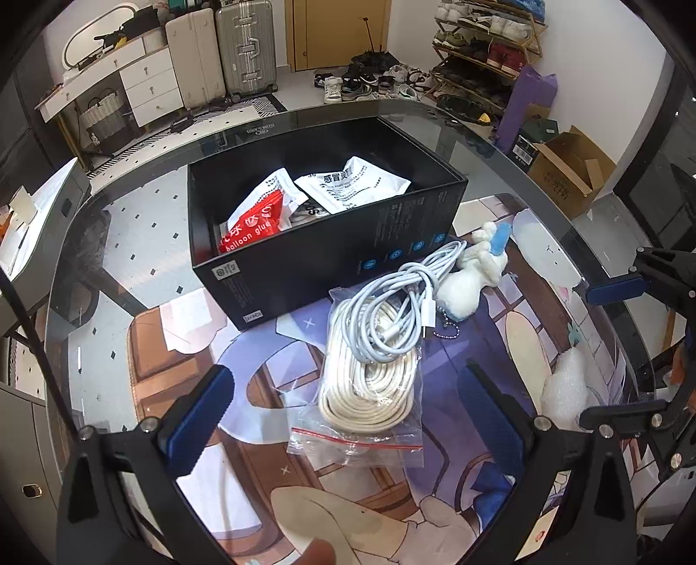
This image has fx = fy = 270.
Question: 19 inches — is the surface at (298, 126) closer than that to the camera? Yes or no?
Answer: Yes

Question: Say which is more distant from the camera: the surface at (329, 163) or the surface at (461, 73).
Answer: The surface at (461, 73)

Question: Tell me the distance from the viewpoint to the surface at (205, 104). Roughly is fine.
Answer: 49 inches

Question: Is the surface at (296, 148) more in the foreground than the surface at (232, 356)? Yes or no?
Answer: No

Question: Where along the depth axis is the surface at (158, 266), counting from the camera? Roughly is fine.
Answer: 8 inches

Question: Any idea how far the surface at (461, 73) is from the surface at (158, 266)? Roughly is fine.
Answer: 71 inches

Question: How far apart are the surface at (205, 104) and the surface at (329, 163) in real space, point to point? Roughly is fine.
Answer: 68 inches

Question: I'm wondering how far the surface at (298, 126) is from the surface at (296, 148). Roughly is fine.
Answer: 8 inches

